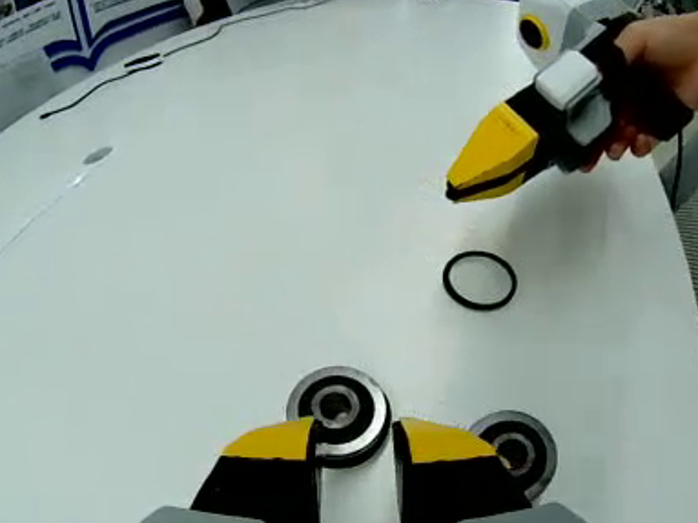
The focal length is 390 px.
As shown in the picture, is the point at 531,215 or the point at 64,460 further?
the point at 531,215

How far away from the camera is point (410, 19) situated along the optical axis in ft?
2.589

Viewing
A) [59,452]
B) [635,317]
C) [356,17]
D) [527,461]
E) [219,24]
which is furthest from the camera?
[219,24]

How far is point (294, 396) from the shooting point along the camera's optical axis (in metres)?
0.155

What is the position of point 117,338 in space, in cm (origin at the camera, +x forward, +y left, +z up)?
(20.0, 13.9, -4.8)

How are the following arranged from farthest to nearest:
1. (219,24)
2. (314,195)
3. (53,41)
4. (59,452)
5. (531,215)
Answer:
(53,41) > (219,24) > (314,195) > (531,215) > (59,452)

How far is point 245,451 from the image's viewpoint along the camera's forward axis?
0.085m

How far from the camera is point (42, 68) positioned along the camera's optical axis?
0.660m

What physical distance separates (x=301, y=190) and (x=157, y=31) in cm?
249.1

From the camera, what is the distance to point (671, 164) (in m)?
0.283

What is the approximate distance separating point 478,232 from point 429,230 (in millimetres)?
33

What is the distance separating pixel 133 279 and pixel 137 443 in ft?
0.392

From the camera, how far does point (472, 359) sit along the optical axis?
18.1 centimetres

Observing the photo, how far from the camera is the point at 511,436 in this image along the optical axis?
13.2 cm

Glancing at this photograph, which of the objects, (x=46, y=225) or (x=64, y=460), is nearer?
(x=64, y=460)

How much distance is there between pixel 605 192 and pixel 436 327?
0.206 meters

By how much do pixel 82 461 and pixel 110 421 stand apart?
29mm

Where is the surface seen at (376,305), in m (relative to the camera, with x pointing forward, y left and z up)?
(0.210, -0.015, -0.024)

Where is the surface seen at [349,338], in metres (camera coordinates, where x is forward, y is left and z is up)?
(0.196, 0.000, -0.039)

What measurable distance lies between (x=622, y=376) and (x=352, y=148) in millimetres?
276

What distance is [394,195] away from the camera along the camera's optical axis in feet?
0.912

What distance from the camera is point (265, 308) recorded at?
0.213 metres

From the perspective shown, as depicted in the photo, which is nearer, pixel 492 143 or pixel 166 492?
pixel 166 492
